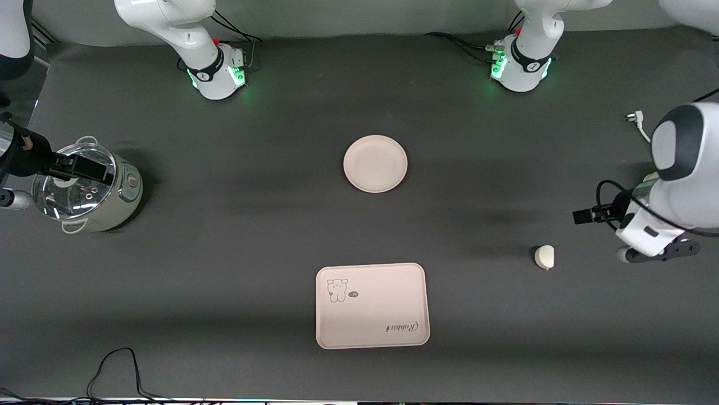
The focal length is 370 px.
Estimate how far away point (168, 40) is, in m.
1.029
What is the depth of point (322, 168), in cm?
115.9
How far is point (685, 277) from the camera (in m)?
0.992
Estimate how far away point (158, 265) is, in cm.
107.3
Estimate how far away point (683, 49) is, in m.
1.257
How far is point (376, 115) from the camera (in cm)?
120.6
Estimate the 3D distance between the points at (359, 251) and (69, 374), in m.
0.842
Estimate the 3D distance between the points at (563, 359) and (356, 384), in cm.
53.4
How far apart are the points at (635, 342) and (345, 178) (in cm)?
89.0
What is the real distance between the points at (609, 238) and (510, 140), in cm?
39.5
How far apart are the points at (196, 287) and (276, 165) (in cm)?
42.8
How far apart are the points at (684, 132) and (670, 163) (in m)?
0.044
